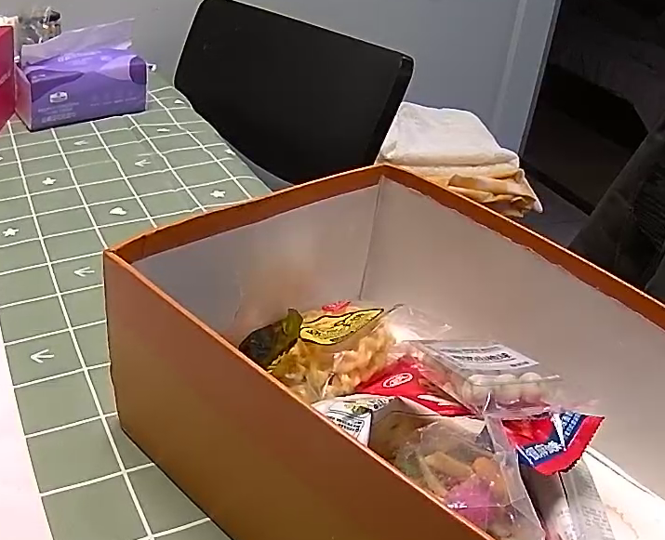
depth of the surface at (1, 102)
(1) 14.1 centimetres
(2) 43.6 centimetres
(3) 24.8 centimetres
(4) 76.7 centimetres
(4) 76.7 centimetres
depth of the surface at (207, 307)
(1) 39.5 centimetres
(2) 19.4 centimetres
(1) 39.5 centimetres
depth of the surface at (519, 44)
(1) 144.7 centimetres
(2) 207.4 centimetres
(1) 144.7 centimetres
depth of the surface at (638, 202)
(1) 382.6 centimetres
(2) 82.0 centimetres
(3) 826.1 centimetres
(4) 177.2 centimetres
(2) 82.0 centimetres
depth of the surface at (131, 429)
(1) 55.6 centimetres
(2) 37.1 centimetres
(2) 37.1 centimetres
depth of the surface at (176, 376)
(1) 30.9 centimetres
(2) 141.1 centimetres
(3) 85.0 centimetres
(4) 51.3 centimetres
(1) 30.9 centimetres
Less than 20 centimetres from the camera: is that where the surface at (554, 419) is?
(1) No
(2) Yes
(1) No
What is the direct line distance between the surface at (554, 419) and the surface at (176, 376)?
(1) 5.3 centimetres
(2) 10.3 centimetres
(3) 39.4 centimetres
(4) 20.2 centimetres
(4) 20.2 centimetres
